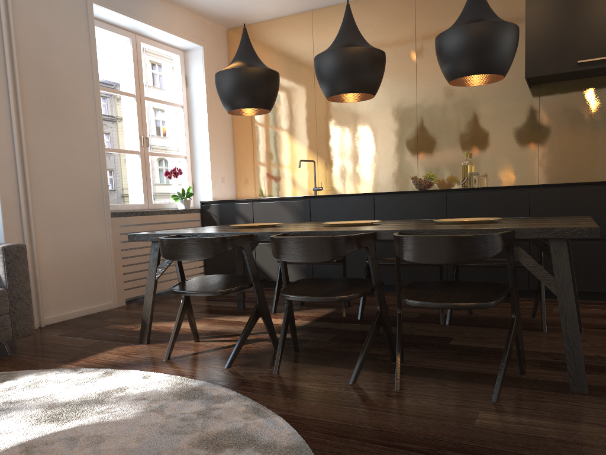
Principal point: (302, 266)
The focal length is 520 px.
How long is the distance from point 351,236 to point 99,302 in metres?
2.81

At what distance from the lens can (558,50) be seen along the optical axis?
402 cm

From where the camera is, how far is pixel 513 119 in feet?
15.3

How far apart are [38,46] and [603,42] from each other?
415 centimetres

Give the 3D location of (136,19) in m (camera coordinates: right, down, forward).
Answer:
(-1.47, -2.18, 4.63)

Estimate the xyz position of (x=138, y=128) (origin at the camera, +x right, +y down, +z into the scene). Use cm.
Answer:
(-157, -133, 501)

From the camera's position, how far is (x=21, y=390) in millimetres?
2423

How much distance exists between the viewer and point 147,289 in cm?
321

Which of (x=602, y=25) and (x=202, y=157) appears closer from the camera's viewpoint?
(x=602, y=25)

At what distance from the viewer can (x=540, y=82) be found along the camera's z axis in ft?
14.6

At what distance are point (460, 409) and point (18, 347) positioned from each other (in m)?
2.69

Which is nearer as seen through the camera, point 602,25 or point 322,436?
point 322,436

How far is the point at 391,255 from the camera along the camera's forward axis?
181 inches

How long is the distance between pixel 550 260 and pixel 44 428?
3587mm

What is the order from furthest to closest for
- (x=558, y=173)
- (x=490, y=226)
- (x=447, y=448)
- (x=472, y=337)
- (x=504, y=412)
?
(x=558, y=173) → (x=472, y=337) → (x=490, y=226) → (x=504, y=412) → (x=447, y=448)

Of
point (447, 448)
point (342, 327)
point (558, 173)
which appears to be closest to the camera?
point (447, 448)

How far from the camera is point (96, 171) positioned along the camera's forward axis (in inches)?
169

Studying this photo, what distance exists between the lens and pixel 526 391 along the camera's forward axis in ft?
7.15

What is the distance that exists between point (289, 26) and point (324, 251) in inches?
160

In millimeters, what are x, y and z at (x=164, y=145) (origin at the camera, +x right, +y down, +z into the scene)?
(-13014, -11377, 49076)

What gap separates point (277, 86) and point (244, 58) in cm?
26

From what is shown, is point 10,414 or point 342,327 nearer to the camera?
point 10,414

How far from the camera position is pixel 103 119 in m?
54.9
